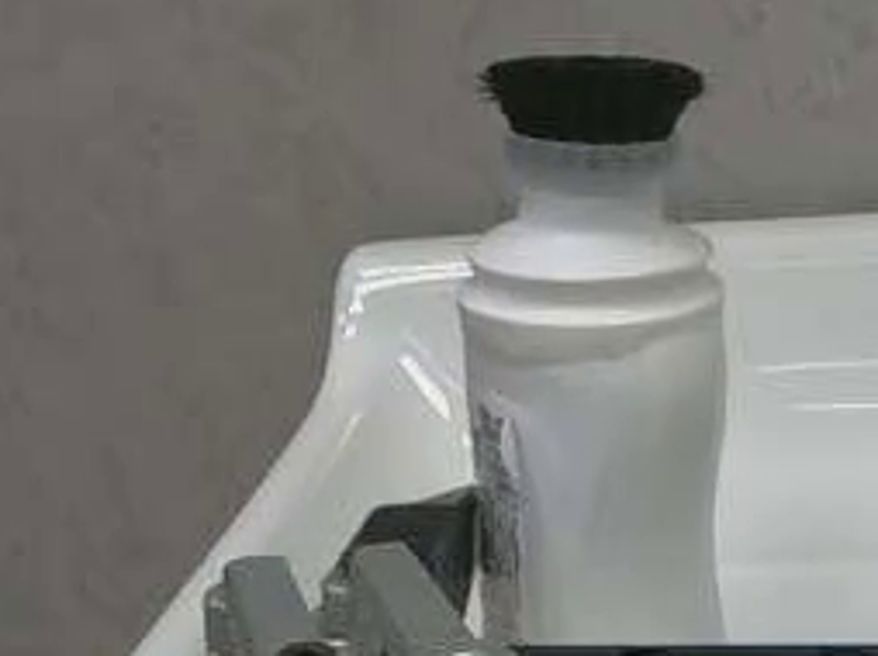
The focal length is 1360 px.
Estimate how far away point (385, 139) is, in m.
0.427
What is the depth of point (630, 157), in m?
0.194
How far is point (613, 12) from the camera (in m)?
0.412
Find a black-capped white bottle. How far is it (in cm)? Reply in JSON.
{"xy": [596, 422], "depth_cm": 19.2}
